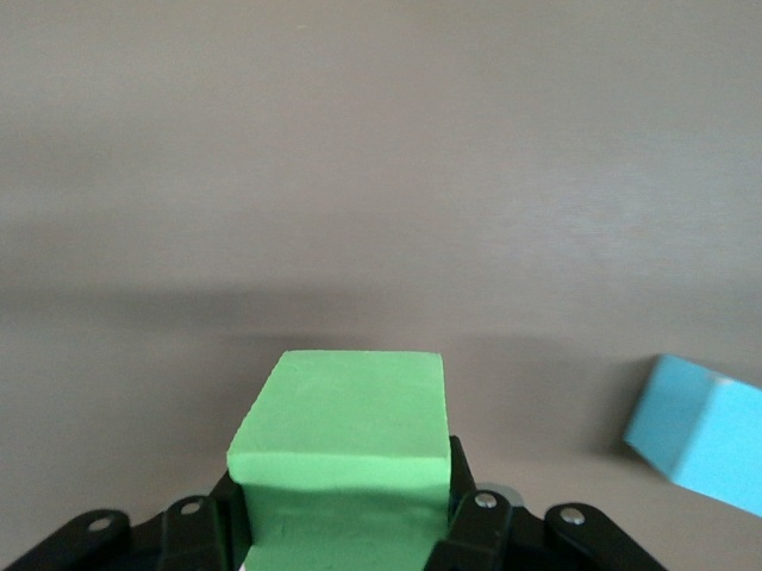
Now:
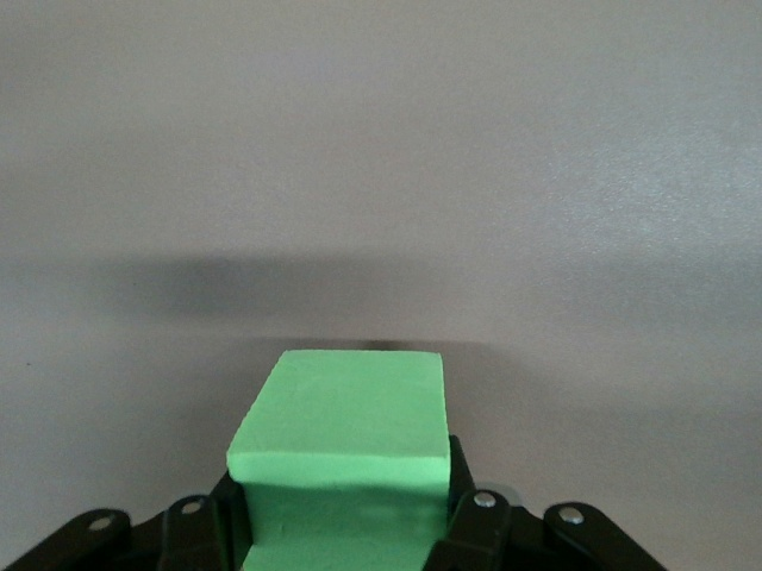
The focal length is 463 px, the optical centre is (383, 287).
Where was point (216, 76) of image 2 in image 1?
[147, 178]
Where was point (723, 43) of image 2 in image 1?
[465, 168]
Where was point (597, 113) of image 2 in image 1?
[393, 209]
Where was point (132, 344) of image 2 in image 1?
[86, 363]
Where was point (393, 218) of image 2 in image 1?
[267, 275]
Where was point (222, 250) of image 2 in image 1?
[151, 296]
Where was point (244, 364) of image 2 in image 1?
[167, 376]
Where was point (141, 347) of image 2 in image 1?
[92, 365]
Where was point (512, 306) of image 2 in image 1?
[345, 333]
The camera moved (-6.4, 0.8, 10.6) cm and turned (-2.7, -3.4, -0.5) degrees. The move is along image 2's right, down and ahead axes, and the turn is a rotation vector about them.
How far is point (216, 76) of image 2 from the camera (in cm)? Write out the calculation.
Same point in image 1: (147, 178)
Lens distortion: small
With the camera's turn undone = (147, 178) rotated by (2.7, 3.4, 0.5) degrees = (179, 156)
Shift in y = 156 − 76 = 80 px
Pixels from centre = 156 − 287 = -131 px
Depth = (focal length × move down − pixels from centre × move ahead) / shift = (463 × 0.8 − (-131) × 10.6) / 80 = (370.4 − (-1388.6)) / 80 = 1759 / 80 = 22.0 cm
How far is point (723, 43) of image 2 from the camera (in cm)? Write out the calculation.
Same point in image 1: (465, 168)
Lens distortion: small
With the camera's turn undone = (465, 168) rotated by (2.7, 3.4, 0.5) degrees = (496, 144)
Shift in x = 496 − 723 = -227 px
Pixels from centre = 496 − 383 = 113 px
Depth = (focal length × move right − pixels from centre × move ahead) / shift = (463 × (-6.4) − 113 × 10.6) / (-227) = (-2963.2 − 1197.8) / (-227) = -4161 / (-227) = 18.3 cm
